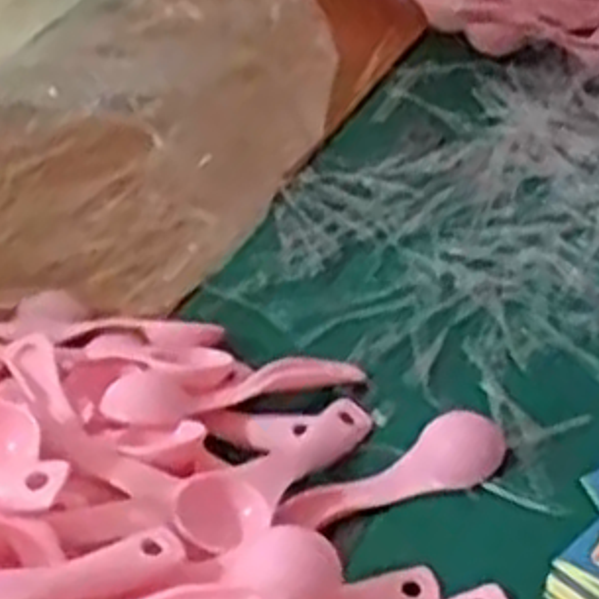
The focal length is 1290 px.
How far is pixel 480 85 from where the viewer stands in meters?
0.736

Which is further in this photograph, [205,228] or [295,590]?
[205,228]

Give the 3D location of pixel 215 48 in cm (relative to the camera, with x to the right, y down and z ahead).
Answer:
(-4.5, -13.6, 70.5)

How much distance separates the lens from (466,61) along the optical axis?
2.472ft

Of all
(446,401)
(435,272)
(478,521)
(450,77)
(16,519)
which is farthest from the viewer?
(450,77)

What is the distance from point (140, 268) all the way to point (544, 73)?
25.6cm

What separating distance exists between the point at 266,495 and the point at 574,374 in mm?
149

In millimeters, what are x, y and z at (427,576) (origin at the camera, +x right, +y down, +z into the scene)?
(48, 103, 478)

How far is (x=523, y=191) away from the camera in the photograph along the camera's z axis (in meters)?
0.654

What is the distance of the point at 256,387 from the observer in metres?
0.559

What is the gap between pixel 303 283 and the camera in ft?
2.073

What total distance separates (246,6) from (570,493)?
0.460 m

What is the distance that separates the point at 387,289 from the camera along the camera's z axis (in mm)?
620

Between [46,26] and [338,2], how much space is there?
18.0cm

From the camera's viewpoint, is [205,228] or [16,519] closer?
[16,519]

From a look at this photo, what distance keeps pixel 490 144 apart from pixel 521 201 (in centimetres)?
4.4

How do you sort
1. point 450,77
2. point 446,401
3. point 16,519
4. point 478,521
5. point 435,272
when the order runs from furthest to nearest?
1. point 450,77
2. point 435,272
3. point 446,401
4. point 478,521
5. point 16,519

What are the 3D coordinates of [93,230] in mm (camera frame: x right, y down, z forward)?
(-106, -36, 682)

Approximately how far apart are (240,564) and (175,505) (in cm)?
3.4

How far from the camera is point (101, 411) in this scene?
21.10 inches

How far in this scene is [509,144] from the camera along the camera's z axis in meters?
0.676

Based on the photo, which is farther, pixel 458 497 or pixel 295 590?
pixel 458 497

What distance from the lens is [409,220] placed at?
2.146 ft
